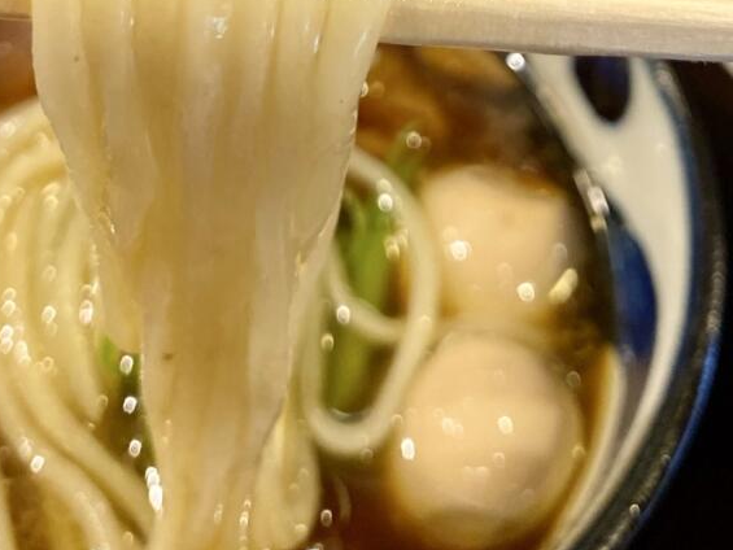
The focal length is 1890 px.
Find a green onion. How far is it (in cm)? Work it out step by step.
Location: (367, 271)
Opposite edges: (339, 409), (404, 129)
Apparent size = √((404 − 339)² + (409 − 129)²) = 287 px
Real size ≈ 4.4 cm
Depth = focal length × real size ÷ apparent size = 1890 × 4.4 ÷ 287 = 29.0 cm
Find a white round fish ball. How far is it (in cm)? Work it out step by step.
Location: (483, 442)
Opposite edges: (449, 549), (516, 341)
Apparent size = √((516 − 449)² + (549 − 341)²) = 219 px
Real size ≈ 3.1 cm
Depth = focal length × real size ÷ apparent size = 1890 × 3.1 ÷ 219 = 26.8 cm
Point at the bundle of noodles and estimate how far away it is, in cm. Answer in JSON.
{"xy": [208, 177], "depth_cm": 22.8}
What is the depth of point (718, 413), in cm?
28.1
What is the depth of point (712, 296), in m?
0.245
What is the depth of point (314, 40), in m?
0.217
